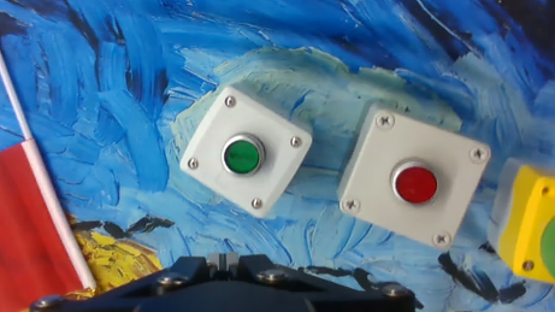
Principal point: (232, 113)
What is the 3D position of the red button relative to the camera, given as x, y, z in m with axes x right, y up, z backward?
Answer: [0.110, -0.040, -0.327]
